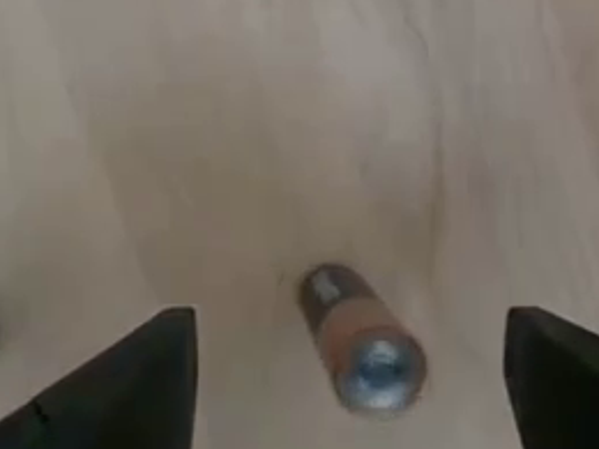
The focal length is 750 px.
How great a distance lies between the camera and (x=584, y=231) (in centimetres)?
14.7

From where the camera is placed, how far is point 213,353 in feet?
0.473

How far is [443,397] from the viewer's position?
0.490ft

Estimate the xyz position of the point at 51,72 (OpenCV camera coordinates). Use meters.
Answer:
(-0.045, -0.028, 0.134)

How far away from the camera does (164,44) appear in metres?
0.136

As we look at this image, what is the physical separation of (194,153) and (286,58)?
0.025m

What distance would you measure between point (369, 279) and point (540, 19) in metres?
0.059

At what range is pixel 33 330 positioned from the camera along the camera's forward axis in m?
0.141

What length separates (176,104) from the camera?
0.137 m

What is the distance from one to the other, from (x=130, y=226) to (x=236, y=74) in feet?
0.113

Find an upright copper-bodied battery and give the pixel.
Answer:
(355,337)

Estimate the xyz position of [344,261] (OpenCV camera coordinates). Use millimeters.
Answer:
(9, 7, 144)

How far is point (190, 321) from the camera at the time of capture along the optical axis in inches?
3.98

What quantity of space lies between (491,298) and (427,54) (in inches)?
1.93

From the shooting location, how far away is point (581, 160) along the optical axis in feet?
0.476
